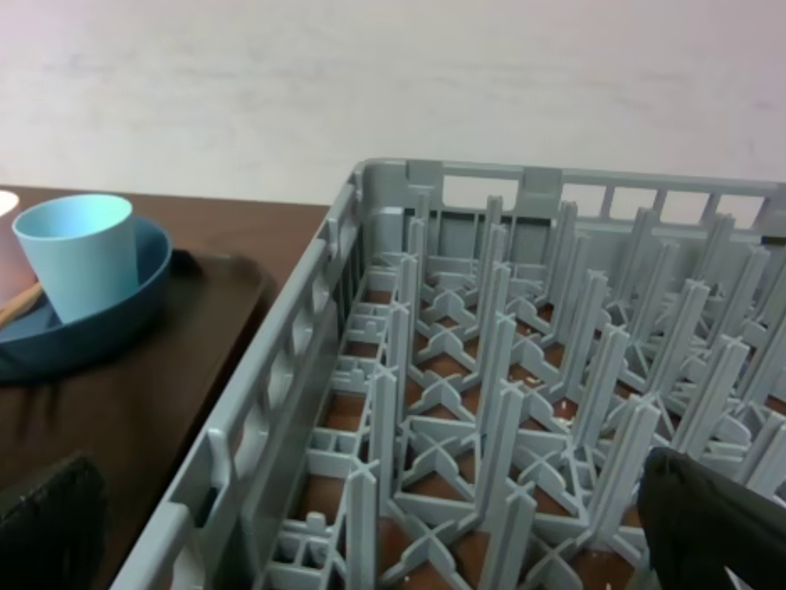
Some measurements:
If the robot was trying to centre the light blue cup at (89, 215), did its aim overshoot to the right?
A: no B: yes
B
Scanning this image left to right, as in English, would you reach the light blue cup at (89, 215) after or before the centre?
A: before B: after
A
